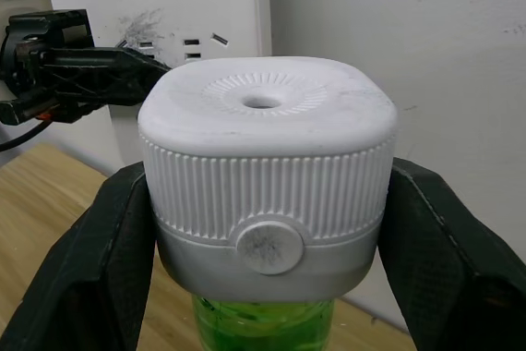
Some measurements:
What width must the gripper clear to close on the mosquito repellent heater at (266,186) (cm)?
5.0cm
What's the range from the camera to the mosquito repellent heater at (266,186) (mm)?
Approximately 66mm.
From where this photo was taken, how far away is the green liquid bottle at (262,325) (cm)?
About 8.5cm from the camera.
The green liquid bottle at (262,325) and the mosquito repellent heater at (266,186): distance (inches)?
1.6in
